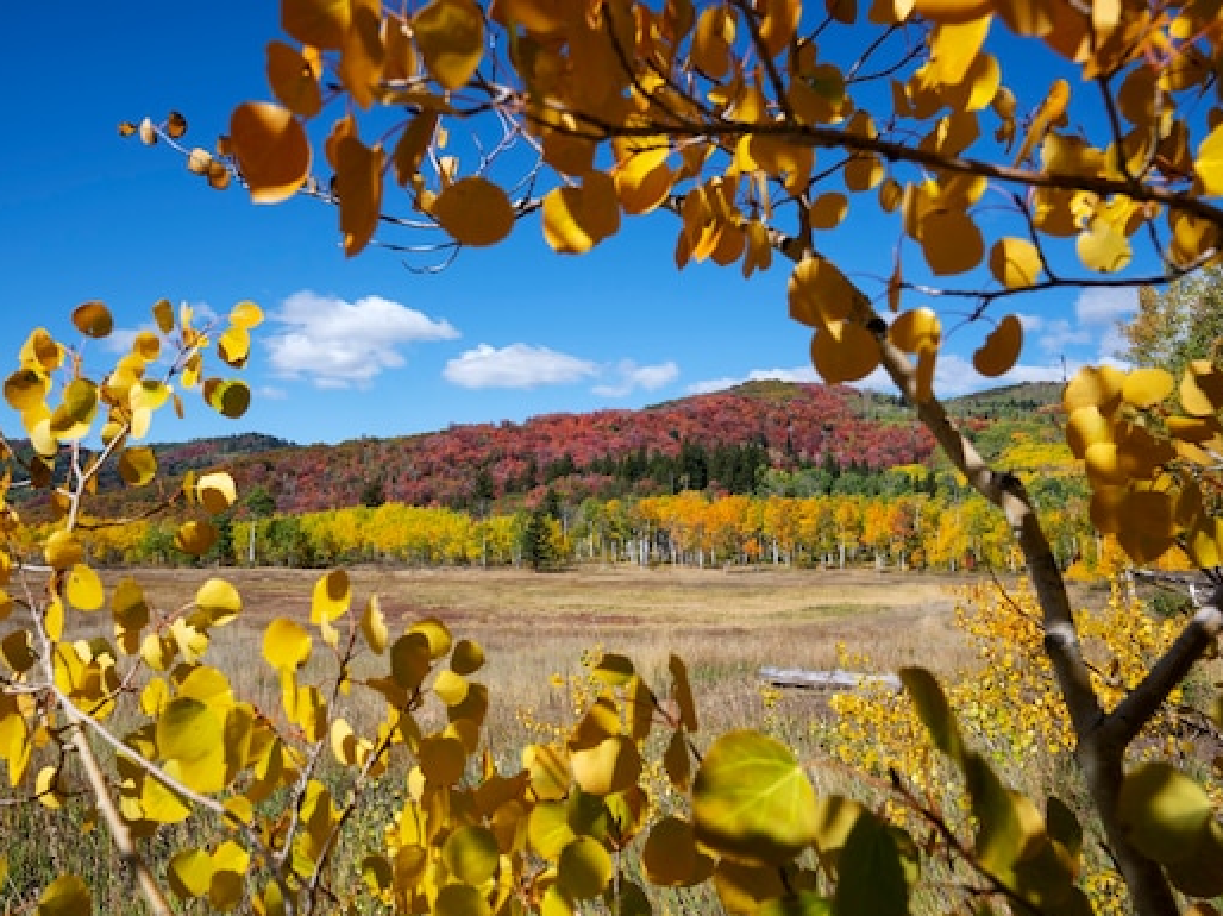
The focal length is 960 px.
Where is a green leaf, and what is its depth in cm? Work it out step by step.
Location: (753, 800)
Edge pixels: (719, 738), (788, 860)
Apparent size = sqrt((788 - 719)^2 + (860 - 738)^2) = 140 px
True size ≈ 5.2 cm
Depth = focal length * true size / apparent size = 960 * 5.2 / 140 = 35.7 cm
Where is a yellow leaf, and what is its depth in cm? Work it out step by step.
Location: (355, 184)
Edge pixels: (346, 117), (362, 248)
Apparent size = sqrt((362 - 346)^2 + (248 - 117)^2) = 132 px
True size ≈ 4.8 cm
Depth = focal length * true size / apparent size = 960 * 4.8 / 132 = 34.9 cm
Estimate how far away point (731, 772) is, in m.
0.356
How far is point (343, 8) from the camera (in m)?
0.350
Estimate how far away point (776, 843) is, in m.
0.354
